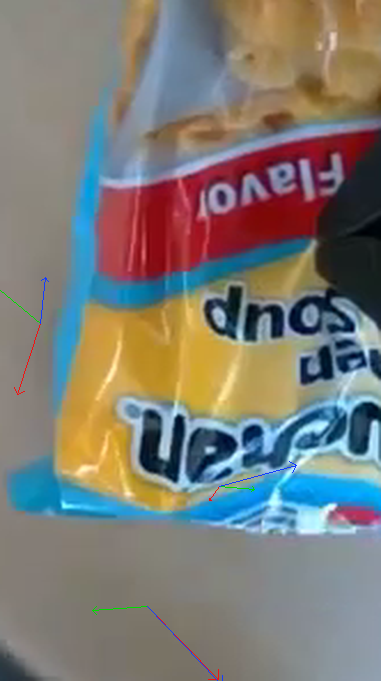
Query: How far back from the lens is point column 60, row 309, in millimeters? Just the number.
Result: 152
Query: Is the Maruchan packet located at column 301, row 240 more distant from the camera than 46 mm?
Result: yep
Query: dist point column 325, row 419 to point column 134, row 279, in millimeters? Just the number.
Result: 36
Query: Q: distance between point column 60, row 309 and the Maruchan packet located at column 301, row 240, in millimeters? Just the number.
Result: 62
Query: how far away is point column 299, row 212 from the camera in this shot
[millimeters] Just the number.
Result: 106
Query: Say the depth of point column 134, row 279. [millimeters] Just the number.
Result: 111
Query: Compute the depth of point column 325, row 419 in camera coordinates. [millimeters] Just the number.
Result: 114
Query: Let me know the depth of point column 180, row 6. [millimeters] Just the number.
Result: 109
